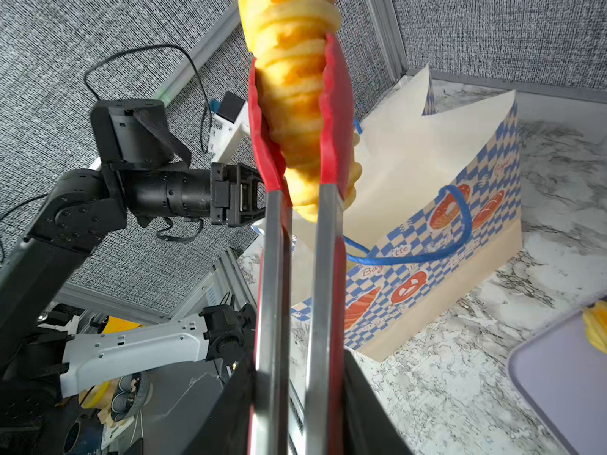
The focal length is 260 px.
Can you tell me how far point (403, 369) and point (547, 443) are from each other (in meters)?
0.164

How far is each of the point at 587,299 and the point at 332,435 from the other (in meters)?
0.444

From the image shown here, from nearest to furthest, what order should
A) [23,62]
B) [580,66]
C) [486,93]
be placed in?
[23,62] < [580,66] < [486,93]

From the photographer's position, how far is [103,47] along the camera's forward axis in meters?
0.468

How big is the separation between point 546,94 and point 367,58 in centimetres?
43.6

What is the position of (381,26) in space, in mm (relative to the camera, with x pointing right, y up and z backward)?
(212, 515, -691)

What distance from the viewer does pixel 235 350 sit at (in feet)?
1.608

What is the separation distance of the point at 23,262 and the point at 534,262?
645 mm

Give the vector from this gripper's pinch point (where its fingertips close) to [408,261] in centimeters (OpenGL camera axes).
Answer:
(10.2, 1.8, -15.2)

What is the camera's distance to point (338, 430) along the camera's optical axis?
7.1 centimetres

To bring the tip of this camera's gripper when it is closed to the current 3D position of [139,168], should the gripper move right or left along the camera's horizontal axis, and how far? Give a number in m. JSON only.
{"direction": "left", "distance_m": 0.179}

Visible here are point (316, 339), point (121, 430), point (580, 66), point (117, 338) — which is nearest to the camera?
point (316, 339)

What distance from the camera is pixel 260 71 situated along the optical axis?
0.107m

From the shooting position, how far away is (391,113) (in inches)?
11.59

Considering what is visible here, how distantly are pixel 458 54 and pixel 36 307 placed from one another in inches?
35.40

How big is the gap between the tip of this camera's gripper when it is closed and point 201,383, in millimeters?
649

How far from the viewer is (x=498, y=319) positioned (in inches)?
14.73

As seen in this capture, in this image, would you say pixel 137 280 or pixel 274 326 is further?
pixel 137 280

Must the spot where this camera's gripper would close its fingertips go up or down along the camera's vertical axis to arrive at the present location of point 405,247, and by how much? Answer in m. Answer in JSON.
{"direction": "up", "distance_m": 0.031}

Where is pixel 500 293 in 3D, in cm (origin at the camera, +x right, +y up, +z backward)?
(29.3, -9.1, -38.7)

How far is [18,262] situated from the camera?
0.860 feet

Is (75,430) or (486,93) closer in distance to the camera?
(486,93)

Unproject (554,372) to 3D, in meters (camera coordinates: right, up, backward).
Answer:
(0.306, -0.165, -0.321)

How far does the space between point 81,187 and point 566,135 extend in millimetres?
709

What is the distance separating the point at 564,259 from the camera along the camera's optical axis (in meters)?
0.365

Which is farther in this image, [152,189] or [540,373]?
[540,373]

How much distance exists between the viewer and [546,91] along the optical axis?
0.501m
